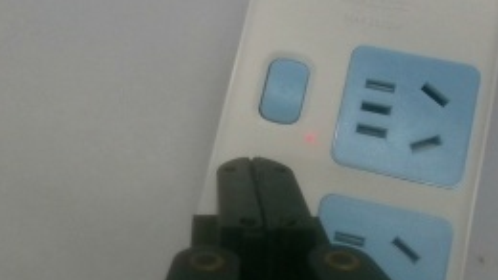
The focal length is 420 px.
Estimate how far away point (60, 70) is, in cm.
15.6
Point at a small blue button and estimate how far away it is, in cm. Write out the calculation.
Position in the image: (290, 73)
Endpoints: (277, 120), (292, 59)
Size in pixels = sqrt((292 - 277)^2 + (120 - 59)^2) = 63 px
Real size: about 1.8 cm
Distance from the camera = focal length * real size / size in pixels = 420 * 1.8 / 63 = 12.0 cm
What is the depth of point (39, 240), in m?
0.15
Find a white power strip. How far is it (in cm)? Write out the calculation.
Position in the image: (359, 100)
Endpoints: (225, 103), (483, 147)
Size in pixels = sqrt((483 - 225)^2 + (147 - 103)^2) = 262 px
Real size: about 7.0 cm
Distance from the camera = focal length * real size / size in pixels = 420 * 7.0 / 262 = 11.2 cm
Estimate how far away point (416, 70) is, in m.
0.11
